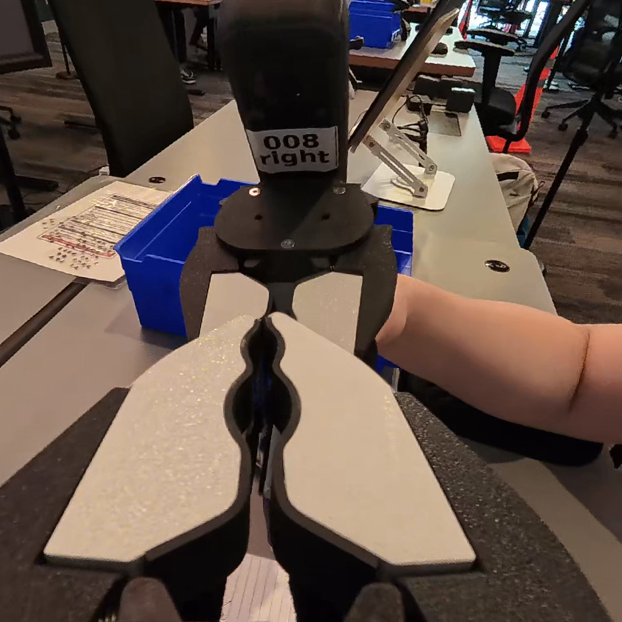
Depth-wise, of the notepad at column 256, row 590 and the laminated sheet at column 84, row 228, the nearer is the notepad.
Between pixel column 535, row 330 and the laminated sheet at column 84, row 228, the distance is sixty centimetres.
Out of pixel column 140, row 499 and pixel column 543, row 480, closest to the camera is pixel column 140, row 499.
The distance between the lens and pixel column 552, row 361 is thirty-seven centimetres.
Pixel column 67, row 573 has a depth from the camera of six centimetres.
